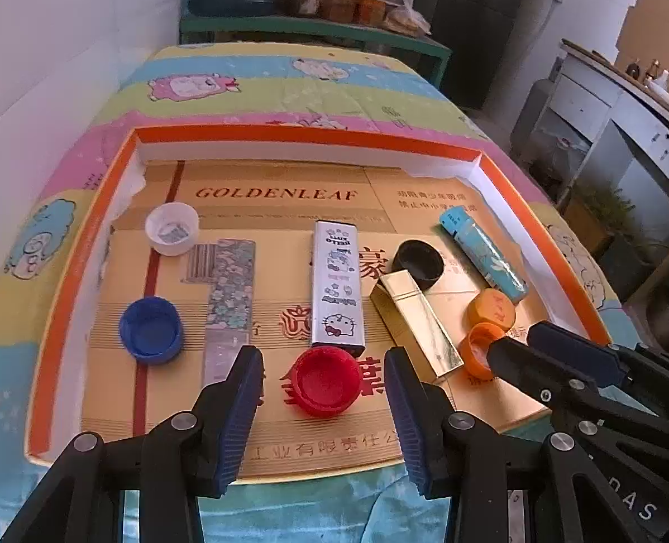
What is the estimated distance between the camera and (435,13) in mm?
1482

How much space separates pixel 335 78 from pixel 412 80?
17.2cm

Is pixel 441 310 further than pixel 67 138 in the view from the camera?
No

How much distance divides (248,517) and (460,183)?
0.296m

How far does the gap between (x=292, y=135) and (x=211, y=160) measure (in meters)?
0.066

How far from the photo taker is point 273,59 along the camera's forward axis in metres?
0.471

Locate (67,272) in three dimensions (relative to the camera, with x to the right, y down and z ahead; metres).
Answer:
(-0.124, 0.001, 0.125)

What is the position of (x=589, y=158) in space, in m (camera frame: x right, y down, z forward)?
(1.006, -0.436, 1.026)

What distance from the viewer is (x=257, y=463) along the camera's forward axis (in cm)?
12.4

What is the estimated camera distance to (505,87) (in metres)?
1.889

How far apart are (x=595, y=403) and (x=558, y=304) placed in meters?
0.142

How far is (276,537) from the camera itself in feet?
0.341

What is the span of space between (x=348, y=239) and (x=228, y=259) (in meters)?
0.069

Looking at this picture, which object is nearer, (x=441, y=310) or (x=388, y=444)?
(x=388, y=444)

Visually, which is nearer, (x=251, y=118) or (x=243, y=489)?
(x=243, y=489)

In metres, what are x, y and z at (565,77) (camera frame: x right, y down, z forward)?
(0.969, -0.797, 1.023)

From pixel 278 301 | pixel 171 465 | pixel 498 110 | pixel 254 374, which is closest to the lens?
pixel 171 465

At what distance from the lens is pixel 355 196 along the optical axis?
25.0 cm

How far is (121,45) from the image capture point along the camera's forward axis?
13.09 inches

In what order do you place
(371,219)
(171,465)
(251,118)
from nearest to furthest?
(171,465) < (371,219) < (251,118)

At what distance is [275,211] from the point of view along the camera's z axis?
0.219m

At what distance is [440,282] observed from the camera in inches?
8.16

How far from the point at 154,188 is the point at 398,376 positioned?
206 millimetres
